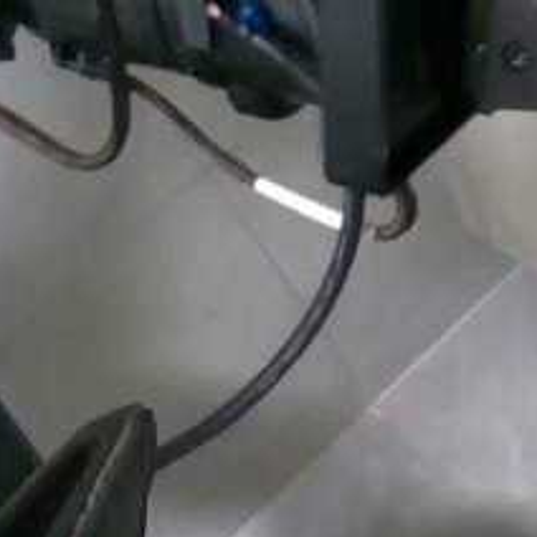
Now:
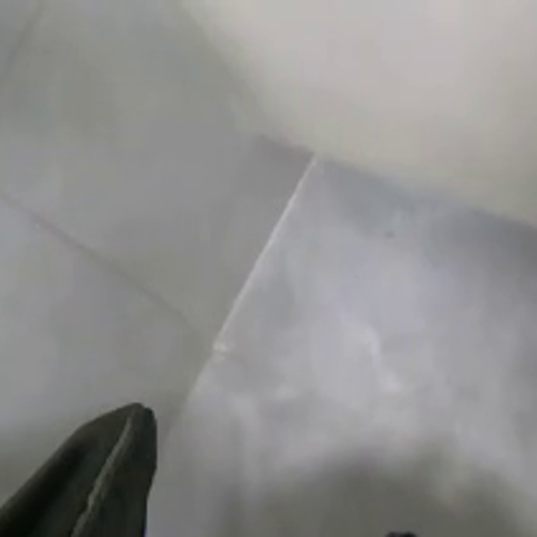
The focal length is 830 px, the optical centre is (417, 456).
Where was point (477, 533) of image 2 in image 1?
out of view
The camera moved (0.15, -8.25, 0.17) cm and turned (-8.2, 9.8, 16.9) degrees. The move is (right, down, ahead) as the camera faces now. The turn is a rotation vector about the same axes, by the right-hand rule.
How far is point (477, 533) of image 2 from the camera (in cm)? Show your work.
In image 1: out of view, so can't triangulate
Estimated depth: about 85.1 cm
